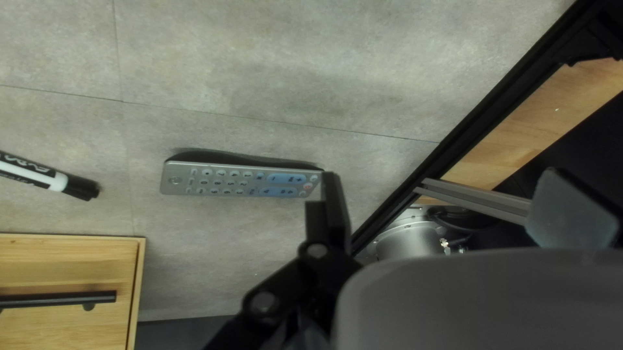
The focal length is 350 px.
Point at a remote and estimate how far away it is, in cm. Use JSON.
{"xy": [202, 173], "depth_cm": 30.3}
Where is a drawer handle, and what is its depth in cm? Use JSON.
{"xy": [87, 298], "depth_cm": 34.7}
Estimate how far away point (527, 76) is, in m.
0.288
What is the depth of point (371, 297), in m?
0.077
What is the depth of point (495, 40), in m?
0.269
